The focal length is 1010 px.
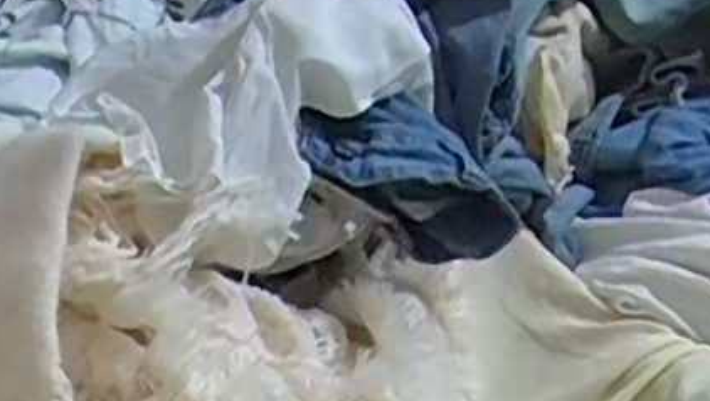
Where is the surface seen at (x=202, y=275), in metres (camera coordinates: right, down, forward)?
(-0.082, 0.040, 0.548)

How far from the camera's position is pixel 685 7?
0.867m

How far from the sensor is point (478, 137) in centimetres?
70.7

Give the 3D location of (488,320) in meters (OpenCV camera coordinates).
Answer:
(0.092, 0.083, 0.688)

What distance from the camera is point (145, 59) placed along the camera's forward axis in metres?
0.578

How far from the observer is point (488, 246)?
23.88 inches

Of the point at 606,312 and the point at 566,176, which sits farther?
the point at 566,176

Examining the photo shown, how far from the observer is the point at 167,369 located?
456 mm

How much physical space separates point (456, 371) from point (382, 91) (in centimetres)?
18.8

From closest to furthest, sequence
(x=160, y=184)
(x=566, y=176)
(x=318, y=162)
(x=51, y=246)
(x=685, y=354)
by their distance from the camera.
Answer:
(x=51, y=246)
(x=160, y=184)
(x=318, y=162)
(x=685, y=354)
(x=566, y=176)

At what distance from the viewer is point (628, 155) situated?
0.819m

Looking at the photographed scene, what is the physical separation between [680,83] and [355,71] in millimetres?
431

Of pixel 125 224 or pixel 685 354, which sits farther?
pixel 685 354

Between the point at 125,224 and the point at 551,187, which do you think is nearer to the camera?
the point at 125,224

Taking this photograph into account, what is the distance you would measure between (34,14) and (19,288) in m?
0.526

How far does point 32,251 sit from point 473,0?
14.36 inches

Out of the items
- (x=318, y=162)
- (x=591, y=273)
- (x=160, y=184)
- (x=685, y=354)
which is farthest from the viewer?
(x=591, y=273)

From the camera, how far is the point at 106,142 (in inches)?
19.41

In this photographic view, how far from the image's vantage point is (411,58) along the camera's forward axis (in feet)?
2.010

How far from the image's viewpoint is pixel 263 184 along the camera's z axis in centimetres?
52.1

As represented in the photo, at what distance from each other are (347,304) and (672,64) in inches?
17.92

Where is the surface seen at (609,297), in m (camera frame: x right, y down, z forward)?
(0.178, 0.068, 0.694)

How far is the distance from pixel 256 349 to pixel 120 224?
90 mm
